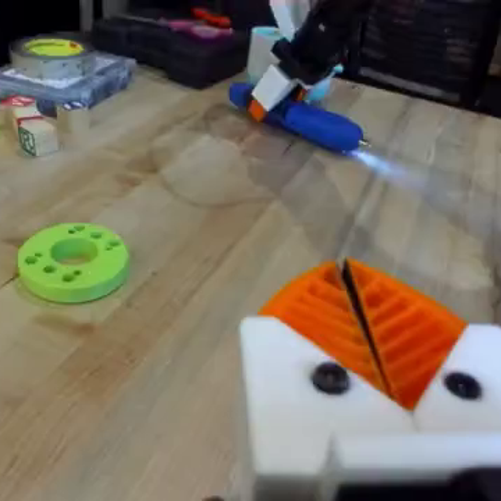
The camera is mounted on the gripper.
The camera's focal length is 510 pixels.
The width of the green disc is 8.6cm.
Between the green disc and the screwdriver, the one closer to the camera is the green disc.
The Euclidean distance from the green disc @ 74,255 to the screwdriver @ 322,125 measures 38.0cm.
